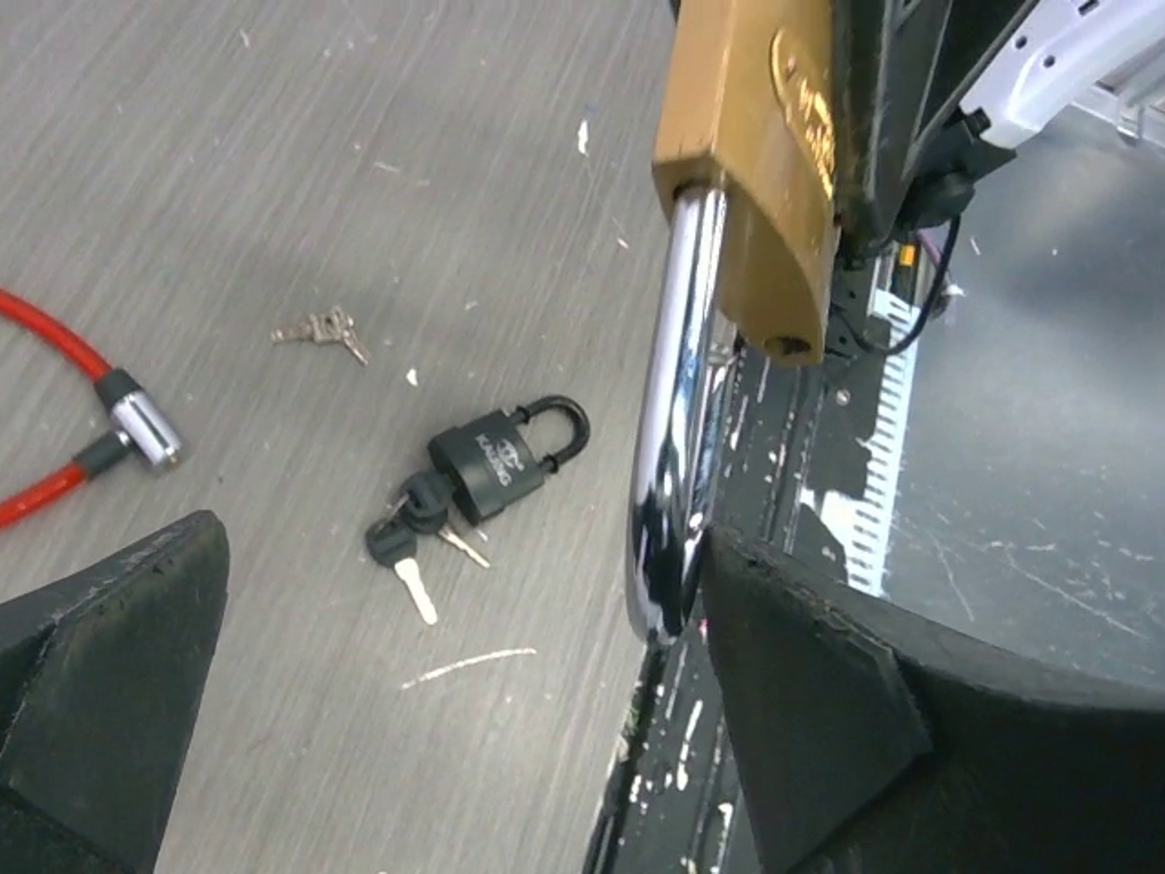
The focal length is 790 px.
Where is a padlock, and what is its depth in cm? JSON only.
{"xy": [479, 454], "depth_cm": 45.1}
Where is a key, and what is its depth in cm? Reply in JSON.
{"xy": [388, 538], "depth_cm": 44.6}
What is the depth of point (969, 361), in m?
0.579
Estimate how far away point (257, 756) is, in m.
0.404
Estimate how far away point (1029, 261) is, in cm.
62.4
